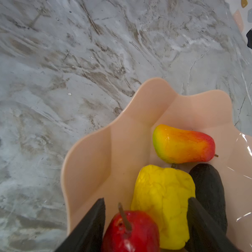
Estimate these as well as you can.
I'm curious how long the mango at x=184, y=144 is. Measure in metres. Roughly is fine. I make the mango at x=184, y=144 about 0.08 m.
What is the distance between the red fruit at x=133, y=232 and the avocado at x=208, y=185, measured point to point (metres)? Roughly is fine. It's about 0.12 m.
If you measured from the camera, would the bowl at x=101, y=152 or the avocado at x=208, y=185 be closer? The bowl.
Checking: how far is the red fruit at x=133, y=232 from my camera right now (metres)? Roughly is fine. I'd estimate 0.08 m.
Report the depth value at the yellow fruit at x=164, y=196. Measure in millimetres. Looks like 124 mm.
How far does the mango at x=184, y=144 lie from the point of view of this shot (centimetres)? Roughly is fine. Its depth is about 16 cm.
